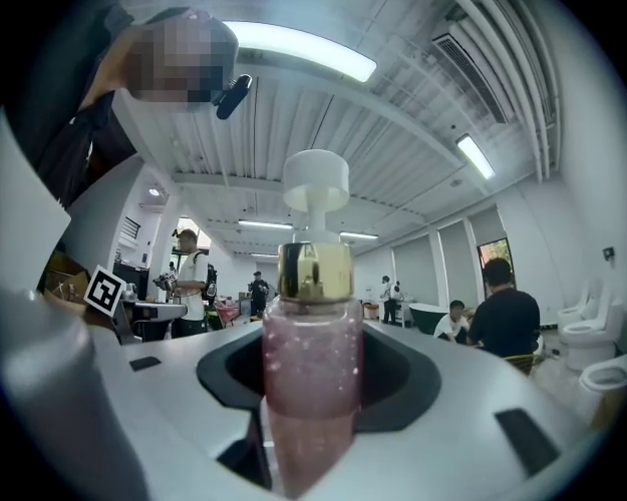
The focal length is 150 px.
Q: Compare the depth of the spot at pixel column 206, row 155 and the spot at pixel column 425, row 264. Which is farther?
A: The spot at pixel column 425, row 264 is more distant.
Q: distance from the spot at pixel column 424, row 204 to the spot at pixel column 425, row 264?
A: Straight line: 1.71 m.
Q: what is distance between the spot at pixel column 436, row 185 and the spot at pixel column 206, row 155
A: Estimated: 3.59 m.
Q: depth of the spot at pixel column 453, row 200
A: It's about 2.55 m away.
Q: Estimate depth: the spot at pixel column 424, row 204.
A: The spot at pixel column 424, row 204 sits about 2.89 m away.
Q: depth of the spot at pixel column 269, row 204
A: Around 3.06 m.
Q: Which sits in front relative to the camera, the spot at pixel column 399, row 142 or the spot at pixel column 436, row 185?
A: The closer one is the spot at pixel column 399, row 142.
